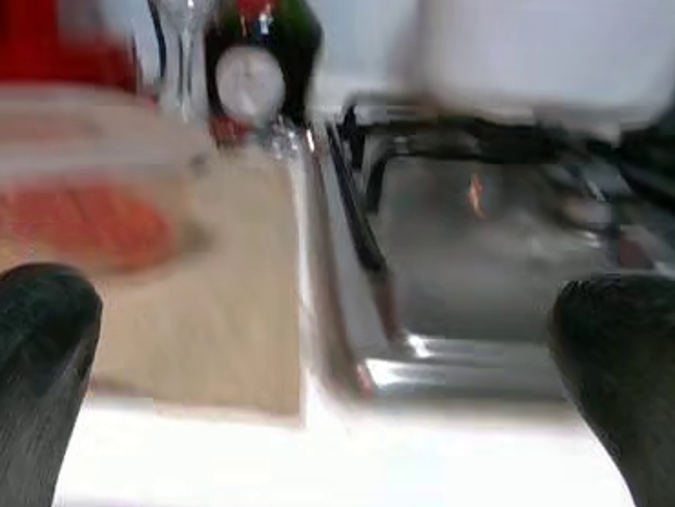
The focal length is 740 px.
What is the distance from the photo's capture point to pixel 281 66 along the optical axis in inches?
23.31

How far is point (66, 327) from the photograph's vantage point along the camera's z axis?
8.5 cm

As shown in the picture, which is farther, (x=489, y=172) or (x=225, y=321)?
(x=489, y=172)

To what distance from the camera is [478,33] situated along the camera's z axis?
1.617ft

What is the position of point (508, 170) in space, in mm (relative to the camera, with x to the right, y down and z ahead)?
(106, -52, 477)

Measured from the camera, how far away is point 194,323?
0.25 metres

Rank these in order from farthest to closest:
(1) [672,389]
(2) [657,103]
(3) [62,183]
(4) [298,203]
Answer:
1. (2) [657,103]
2. (4) [298,203]
3. (3) [62,183]
4. (1) [672,389]

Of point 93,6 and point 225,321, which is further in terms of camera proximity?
point 93,6

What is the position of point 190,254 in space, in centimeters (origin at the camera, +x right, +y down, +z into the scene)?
(-6.5, 0.0, 31.8)

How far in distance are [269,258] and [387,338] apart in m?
0.10

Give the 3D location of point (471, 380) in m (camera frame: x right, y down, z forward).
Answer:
(0.040, 0.038, 0.228)

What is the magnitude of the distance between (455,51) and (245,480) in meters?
0.40

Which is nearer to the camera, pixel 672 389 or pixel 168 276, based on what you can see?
pixel 672 389

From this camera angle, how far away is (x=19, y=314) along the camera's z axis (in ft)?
0.25

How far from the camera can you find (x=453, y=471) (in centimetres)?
19.6

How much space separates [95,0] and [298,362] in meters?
0.46

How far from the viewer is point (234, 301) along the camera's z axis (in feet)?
0.90

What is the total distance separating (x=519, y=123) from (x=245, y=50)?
8.67 inches

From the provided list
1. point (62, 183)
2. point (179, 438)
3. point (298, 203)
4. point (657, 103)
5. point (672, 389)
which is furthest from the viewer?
point (657, 103)

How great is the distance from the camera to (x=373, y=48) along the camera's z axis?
69.2 cm

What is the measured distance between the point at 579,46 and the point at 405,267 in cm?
25.8

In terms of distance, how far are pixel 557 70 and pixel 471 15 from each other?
6.7cm

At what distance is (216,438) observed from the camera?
0.643 feet
